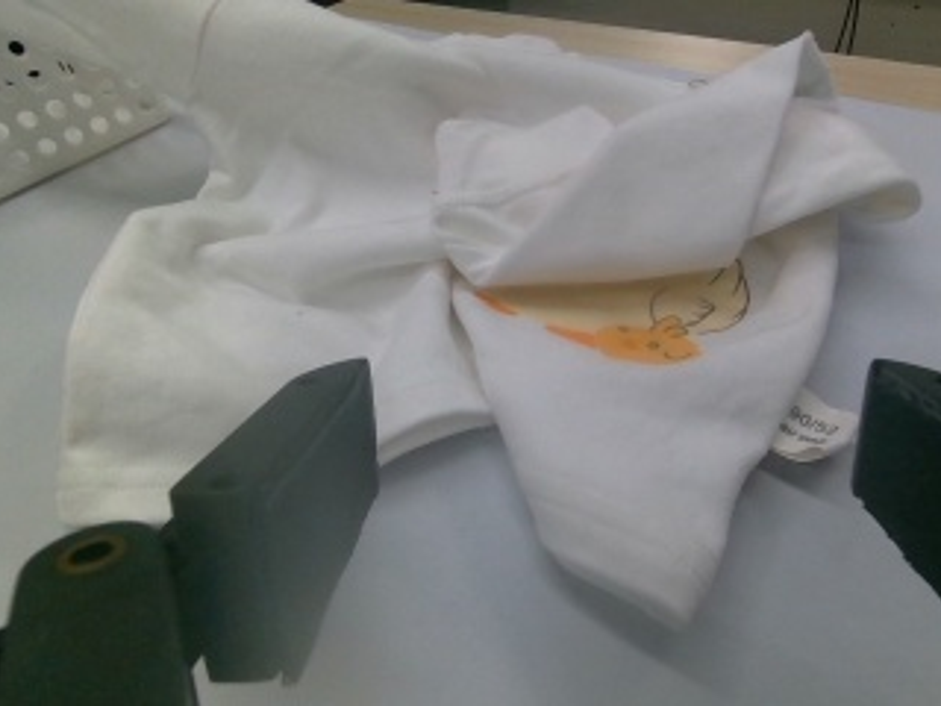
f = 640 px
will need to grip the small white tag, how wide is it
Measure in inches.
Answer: 0.7 in
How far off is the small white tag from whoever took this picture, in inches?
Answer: 6.7 in
